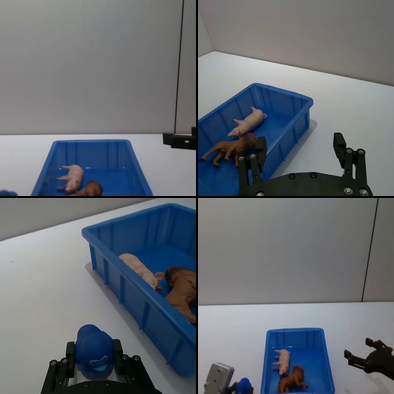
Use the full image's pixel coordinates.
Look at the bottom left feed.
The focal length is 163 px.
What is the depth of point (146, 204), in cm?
49.6
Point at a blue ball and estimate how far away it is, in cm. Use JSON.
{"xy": [94, 350], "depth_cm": 13.6}
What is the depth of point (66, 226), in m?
0.434
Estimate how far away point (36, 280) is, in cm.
28.0
